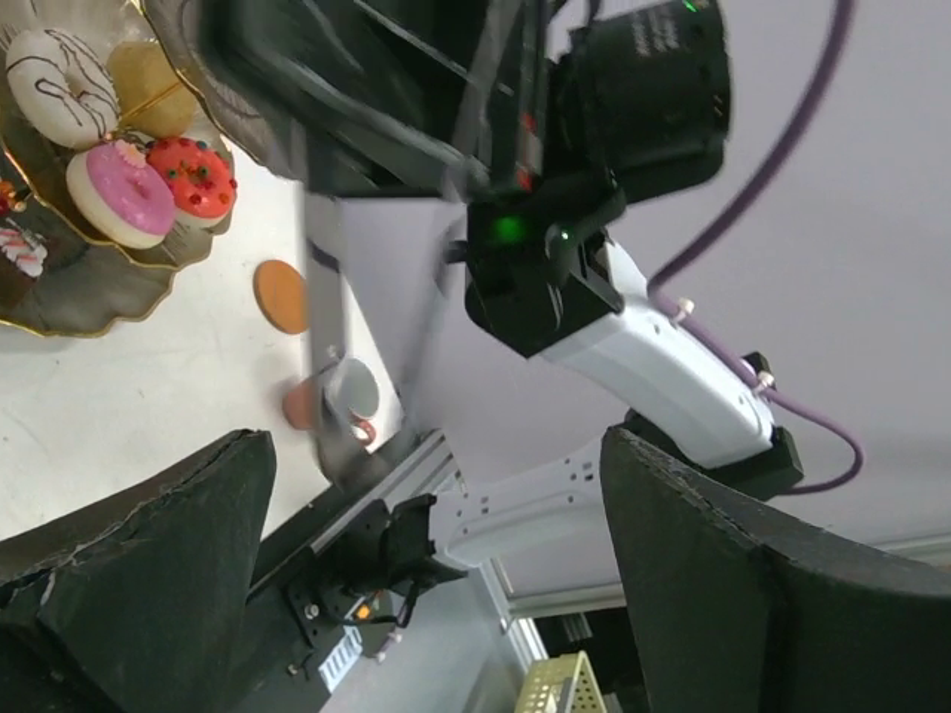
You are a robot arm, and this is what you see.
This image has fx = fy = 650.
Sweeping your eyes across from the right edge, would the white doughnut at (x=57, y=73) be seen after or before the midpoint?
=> after
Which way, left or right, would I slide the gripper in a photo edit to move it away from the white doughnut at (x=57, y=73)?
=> right
